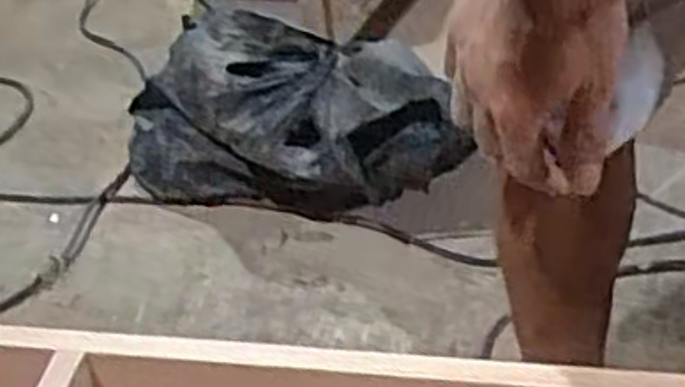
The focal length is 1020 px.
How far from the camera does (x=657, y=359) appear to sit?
107.9 centimetres

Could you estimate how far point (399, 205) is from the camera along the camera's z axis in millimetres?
1185

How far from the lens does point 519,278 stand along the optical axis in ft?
2.45

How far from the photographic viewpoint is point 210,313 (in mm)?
1130

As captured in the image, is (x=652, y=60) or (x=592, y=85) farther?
(x=652, y=60)

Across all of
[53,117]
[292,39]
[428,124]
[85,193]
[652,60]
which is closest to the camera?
[652,60]

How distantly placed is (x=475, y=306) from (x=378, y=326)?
0.349 ft

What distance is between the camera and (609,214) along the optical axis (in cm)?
73.9

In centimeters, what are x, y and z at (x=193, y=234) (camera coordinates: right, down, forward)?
(-18.1, 4.9, 123.1)

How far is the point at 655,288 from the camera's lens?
1125mm

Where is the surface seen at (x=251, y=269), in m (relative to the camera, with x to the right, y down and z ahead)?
(-0.105, 0.088, 1.177)

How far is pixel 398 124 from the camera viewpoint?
108.7 centimetres

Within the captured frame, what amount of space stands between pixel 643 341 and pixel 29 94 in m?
0.98

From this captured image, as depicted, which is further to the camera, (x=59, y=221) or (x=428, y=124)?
(x=59, y=221)

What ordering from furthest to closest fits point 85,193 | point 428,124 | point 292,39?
1. point 85,193
2. point 292,39
3. point 428,124

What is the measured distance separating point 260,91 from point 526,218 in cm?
52.4

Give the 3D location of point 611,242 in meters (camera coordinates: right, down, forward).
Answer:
(0.192, 0.035, 0.746)

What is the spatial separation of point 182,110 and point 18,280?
11.24 inches

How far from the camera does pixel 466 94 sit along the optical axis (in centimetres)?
59.7

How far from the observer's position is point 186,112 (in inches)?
49.37

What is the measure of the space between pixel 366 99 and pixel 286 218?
0.633 ft

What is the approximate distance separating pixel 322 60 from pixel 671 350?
0.49 metres

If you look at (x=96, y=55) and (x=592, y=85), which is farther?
(x=96, y=55)
